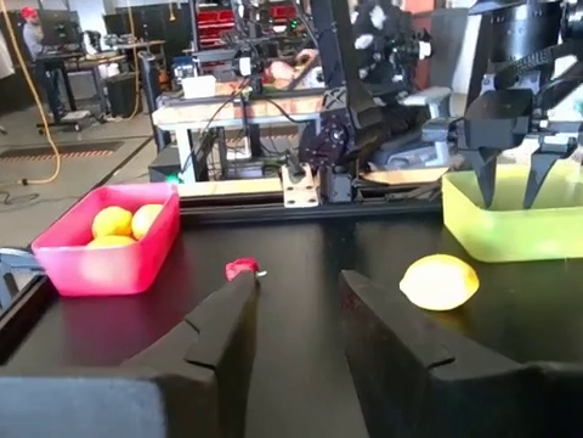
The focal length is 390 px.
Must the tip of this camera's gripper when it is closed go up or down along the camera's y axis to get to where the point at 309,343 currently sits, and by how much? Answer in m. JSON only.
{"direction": "down", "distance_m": 0.093}

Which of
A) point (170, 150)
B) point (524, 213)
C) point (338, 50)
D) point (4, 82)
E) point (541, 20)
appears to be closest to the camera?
point (541, 20)

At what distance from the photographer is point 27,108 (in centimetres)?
473.4

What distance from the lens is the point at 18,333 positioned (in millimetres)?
377

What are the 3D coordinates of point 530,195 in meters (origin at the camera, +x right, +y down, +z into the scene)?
(0.250, -0.025, 0.428)

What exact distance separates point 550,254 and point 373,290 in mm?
457

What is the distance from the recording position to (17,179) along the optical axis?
11.039ft

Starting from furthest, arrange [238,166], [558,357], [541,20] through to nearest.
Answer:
1. [238,166]
2. [541,20]
3. [558,357]

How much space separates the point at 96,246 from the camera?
15.75 inches

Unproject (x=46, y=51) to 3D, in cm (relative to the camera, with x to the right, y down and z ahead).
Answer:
(-288.7, -197.2, 443.9)

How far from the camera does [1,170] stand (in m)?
3.585

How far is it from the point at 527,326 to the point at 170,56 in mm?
5171

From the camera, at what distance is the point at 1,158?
3941mm

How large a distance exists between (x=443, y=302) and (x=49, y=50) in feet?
17.913

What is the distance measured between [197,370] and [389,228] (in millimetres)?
512

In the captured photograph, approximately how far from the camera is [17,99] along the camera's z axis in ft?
15.142

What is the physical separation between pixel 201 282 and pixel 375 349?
0.391 metres

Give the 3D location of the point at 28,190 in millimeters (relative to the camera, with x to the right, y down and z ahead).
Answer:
(-2188, -238, 3119)

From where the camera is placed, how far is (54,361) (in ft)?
1.130

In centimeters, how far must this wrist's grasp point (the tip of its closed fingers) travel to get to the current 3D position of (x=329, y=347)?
26.1

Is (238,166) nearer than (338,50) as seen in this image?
No

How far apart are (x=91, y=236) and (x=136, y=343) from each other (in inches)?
8.46

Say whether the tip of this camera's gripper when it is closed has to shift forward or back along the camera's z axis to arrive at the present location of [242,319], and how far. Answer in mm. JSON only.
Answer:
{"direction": "back", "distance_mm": 35}

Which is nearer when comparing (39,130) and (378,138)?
(378,138)

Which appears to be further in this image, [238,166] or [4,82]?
[4,82]

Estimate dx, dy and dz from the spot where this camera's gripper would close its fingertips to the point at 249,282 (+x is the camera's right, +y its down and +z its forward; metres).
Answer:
(-0.013, -0.005, -0.015)

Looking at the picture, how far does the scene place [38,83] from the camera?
4.529 meters
